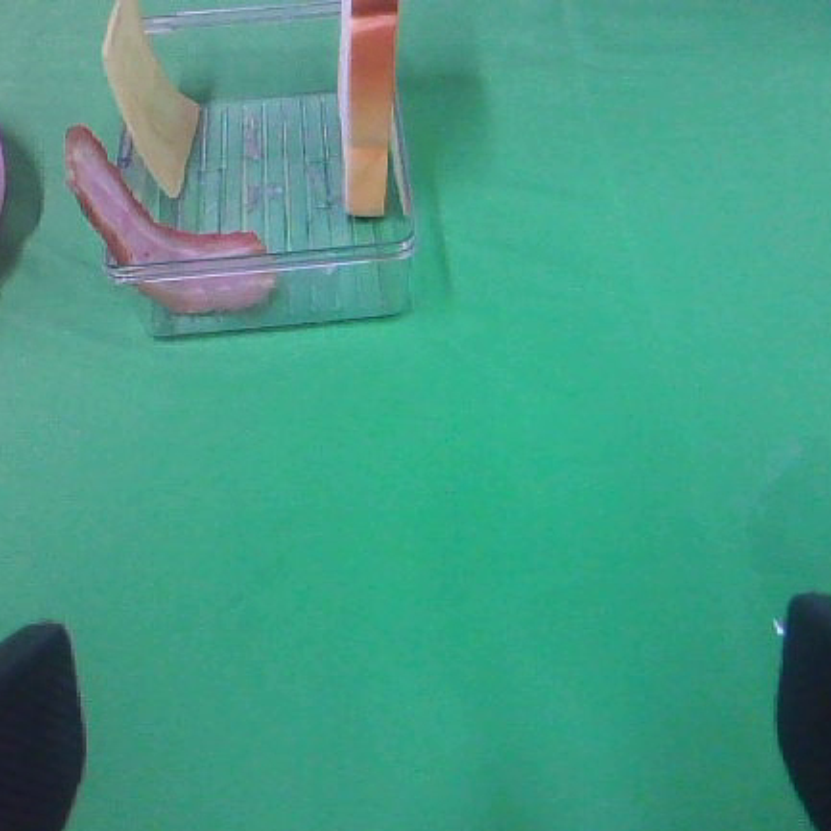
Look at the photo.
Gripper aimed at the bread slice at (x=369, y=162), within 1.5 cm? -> No.
